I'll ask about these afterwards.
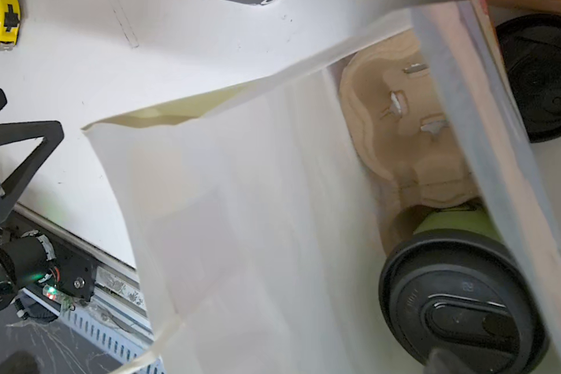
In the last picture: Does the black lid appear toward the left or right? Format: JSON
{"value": "right"}
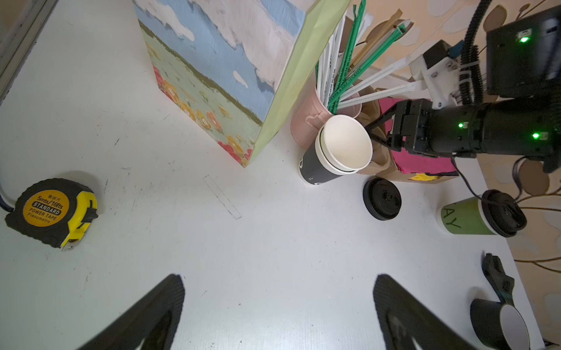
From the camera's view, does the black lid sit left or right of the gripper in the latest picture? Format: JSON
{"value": "right"}
